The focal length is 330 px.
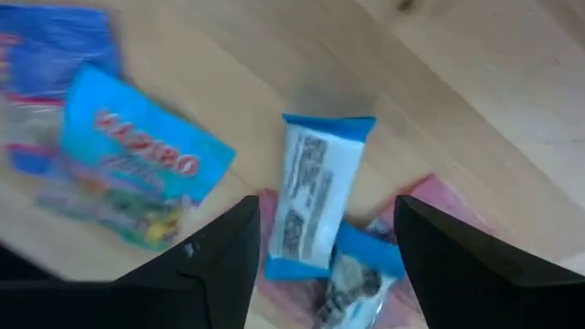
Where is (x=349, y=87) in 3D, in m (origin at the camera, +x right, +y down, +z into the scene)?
(0.021, -0.028, 0.121)

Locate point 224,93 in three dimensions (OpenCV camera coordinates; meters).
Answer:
(-0.027, -0.029, 0.136)

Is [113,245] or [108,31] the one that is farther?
[113,245]

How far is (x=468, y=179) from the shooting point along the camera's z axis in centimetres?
12.9

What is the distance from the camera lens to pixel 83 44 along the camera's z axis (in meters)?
0.13

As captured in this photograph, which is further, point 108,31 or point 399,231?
point 108,31

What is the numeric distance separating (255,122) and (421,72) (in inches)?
2.63

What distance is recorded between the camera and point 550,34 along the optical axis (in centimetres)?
9.6

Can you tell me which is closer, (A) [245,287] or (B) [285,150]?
(A) [245,287]

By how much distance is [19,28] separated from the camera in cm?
13.0

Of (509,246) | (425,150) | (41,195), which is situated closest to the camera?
(509,246)

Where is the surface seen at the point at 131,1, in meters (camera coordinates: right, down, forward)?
(-0.060, -0.061, 0.124)

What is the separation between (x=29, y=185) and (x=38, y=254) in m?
0.07

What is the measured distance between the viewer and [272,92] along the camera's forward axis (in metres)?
0.13

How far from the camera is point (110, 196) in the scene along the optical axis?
0.17 metres

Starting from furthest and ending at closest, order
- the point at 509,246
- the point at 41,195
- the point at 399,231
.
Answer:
the point at 41,195 → the point at 399,231 → the point at 509,246

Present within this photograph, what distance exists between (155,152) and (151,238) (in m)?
0.07

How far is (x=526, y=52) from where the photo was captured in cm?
10.0

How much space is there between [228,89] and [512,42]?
0.10 m

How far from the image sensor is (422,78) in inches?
4.44

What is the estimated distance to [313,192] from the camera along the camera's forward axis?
0.13m

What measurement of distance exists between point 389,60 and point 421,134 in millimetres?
31

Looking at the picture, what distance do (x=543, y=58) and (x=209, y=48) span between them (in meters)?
0.11
